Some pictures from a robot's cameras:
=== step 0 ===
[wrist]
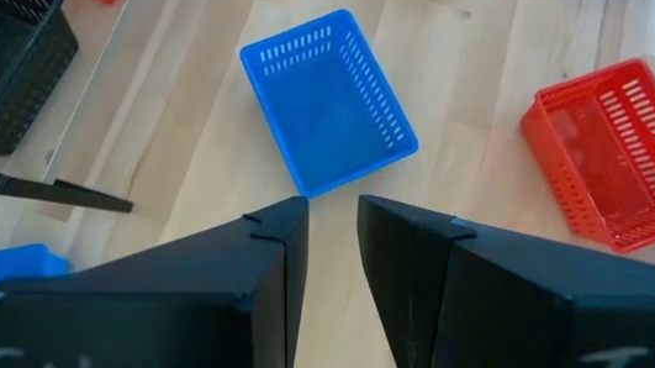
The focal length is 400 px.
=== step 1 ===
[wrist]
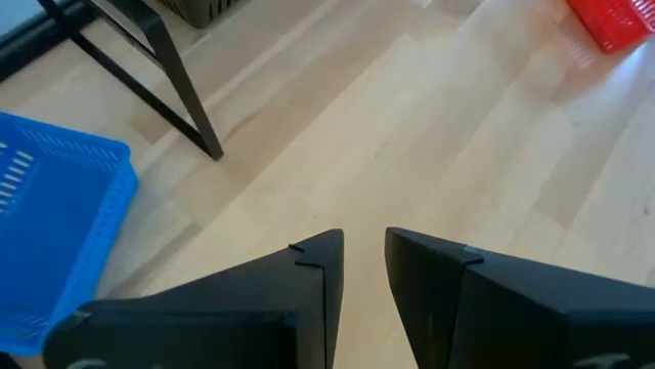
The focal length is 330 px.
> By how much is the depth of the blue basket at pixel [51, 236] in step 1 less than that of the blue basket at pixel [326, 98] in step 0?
6.2 inches
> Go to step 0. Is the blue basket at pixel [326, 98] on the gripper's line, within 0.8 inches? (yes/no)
no
